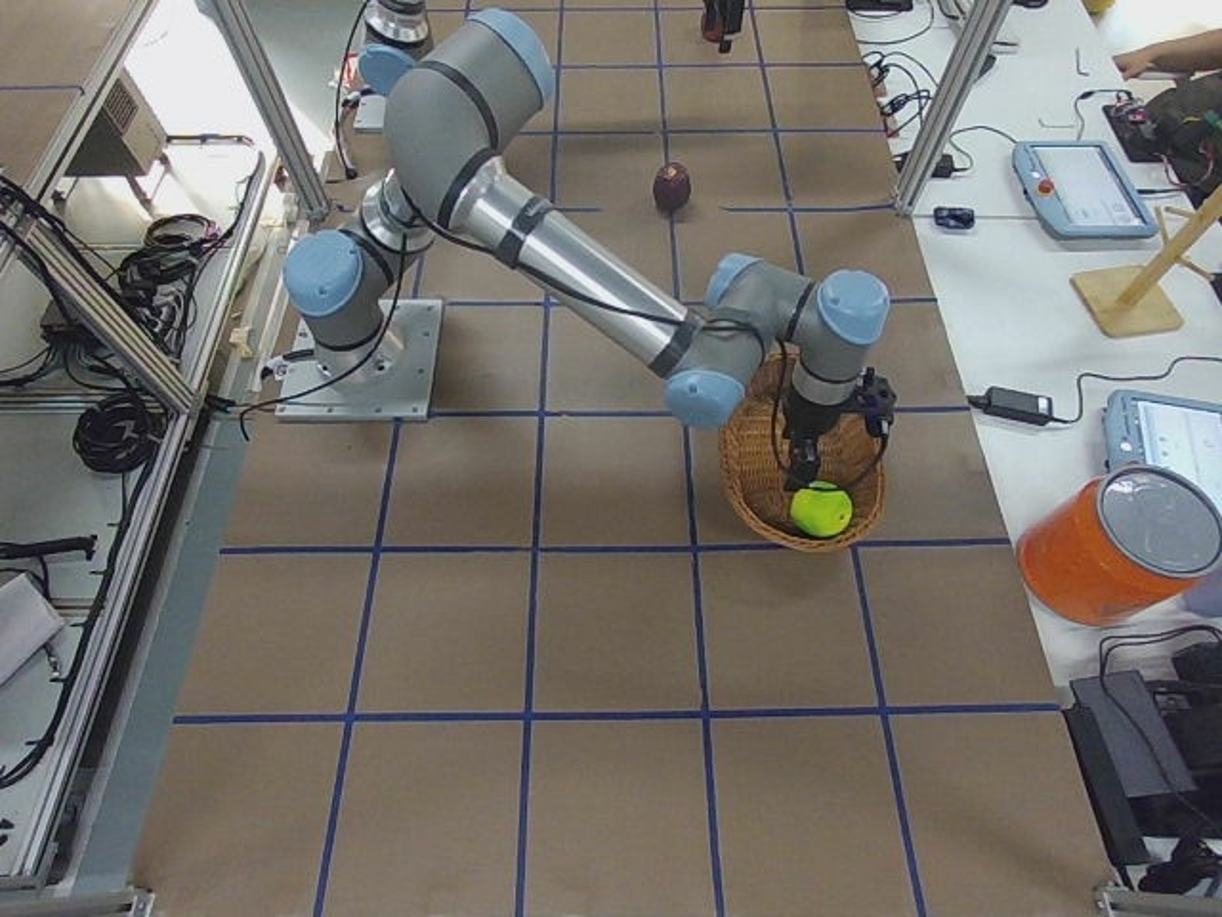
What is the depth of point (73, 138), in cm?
153.8
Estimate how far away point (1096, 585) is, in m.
0.972
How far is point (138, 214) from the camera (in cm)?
235.2
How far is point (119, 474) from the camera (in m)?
1.860
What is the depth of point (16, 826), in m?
1.455
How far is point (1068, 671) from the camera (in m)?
1.042
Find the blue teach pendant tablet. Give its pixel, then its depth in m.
(1077, 191), 1.516 m
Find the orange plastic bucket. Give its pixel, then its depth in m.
(1121, 543), 0.919 m
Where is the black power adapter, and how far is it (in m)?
(1005, 404), 1.253 m
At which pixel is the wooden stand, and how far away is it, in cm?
(1125, 302), 136.6 cm
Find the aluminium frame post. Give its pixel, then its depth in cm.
(980, 39), 109.9 cm
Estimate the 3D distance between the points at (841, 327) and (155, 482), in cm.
184.8
